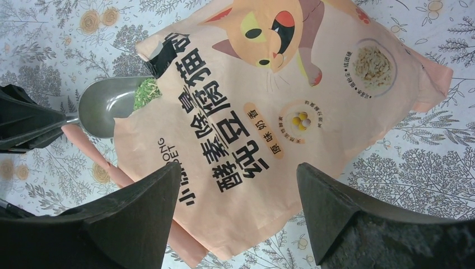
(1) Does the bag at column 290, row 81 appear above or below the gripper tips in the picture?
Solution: In the picture, the bag at column 290, row 81 is above the gripper tips.
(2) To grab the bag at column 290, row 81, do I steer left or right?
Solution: Right, I think.
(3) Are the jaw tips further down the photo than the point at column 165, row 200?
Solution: No.
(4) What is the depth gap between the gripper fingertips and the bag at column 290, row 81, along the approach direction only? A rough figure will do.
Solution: 8 cm ahead.
